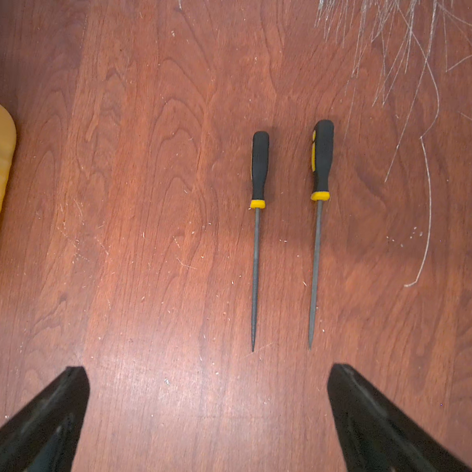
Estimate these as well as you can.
Forward gap along the tool axis between gripper tips and the black-and-yellow-handled file at column 260, row 148?
(A) 16.4cm
(B) 29.3cm
A
Operator check: the black-and-yellow-handled file at column 260, row 148 left or right of TCP?
(A) left
(B) right
B
For alignment with the black-and-yellow-handled file at column 260, row 148, how much vertical motion in the tool frame does the gripper need?
(A) up: 4.8cm
(B) down: 4.8cm
A
